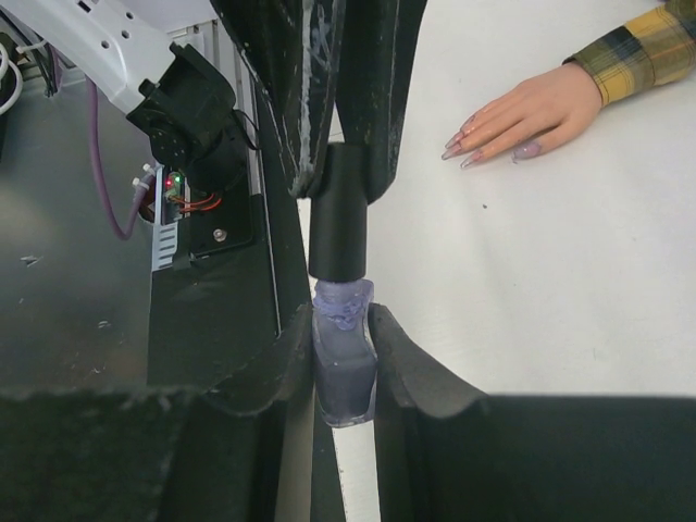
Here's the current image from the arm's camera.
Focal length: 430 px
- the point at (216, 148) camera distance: 42.3 centimeters.
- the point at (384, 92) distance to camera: 9.8 centimeters.
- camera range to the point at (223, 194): 47.1 centimeters.
